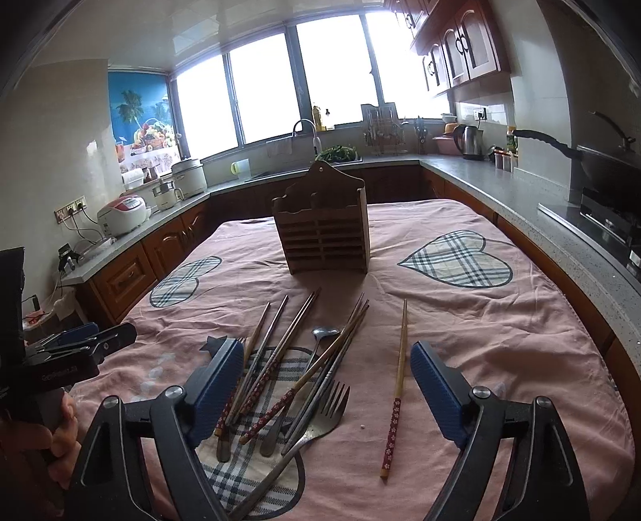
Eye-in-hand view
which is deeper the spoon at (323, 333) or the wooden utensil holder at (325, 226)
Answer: the wooden utensil holder
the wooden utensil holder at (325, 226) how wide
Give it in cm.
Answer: 15.2 cm
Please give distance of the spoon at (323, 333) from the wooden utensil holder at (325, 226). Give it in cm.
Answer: 17.2 cm
